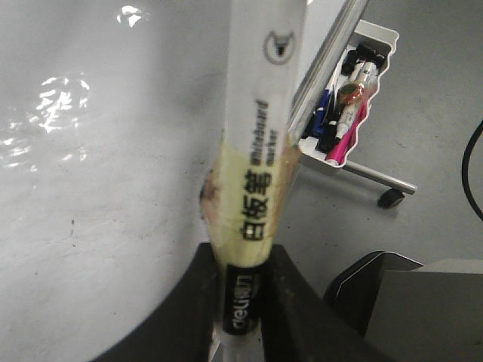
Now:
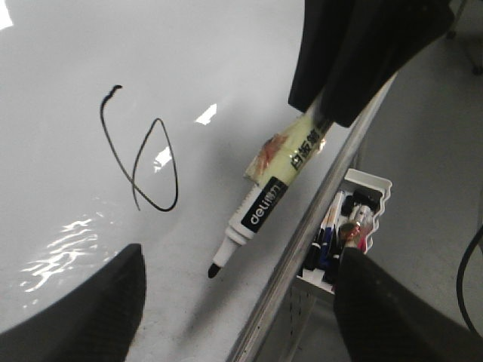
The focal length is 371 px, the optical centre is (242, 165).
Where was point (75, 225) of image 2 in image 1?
out of view
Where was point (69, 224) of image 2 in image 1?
out of view
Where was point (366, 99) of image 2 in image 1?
moved
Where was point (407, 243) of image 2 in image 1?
[397, 103]
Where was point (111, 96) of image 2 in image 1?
out of view
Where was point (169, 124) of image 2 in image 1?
out of view
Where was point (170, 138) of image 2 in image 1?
out of view
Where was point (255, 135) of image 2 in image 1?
out of view
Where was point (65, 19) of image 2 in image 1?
out of view
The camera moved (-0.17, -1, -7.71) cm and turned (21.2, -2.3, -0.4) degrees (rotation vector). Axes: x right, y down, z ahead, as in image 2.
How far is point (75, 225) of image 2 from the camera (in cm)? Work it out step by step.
In image 1: out of view, so can't triangulate
Depth by eye ≈ 21.5 cm
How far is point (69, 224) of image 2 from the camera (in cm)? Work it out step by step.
In image 1: out of view, so can't triangulate
Depth by eye ≈ 21.3 cm
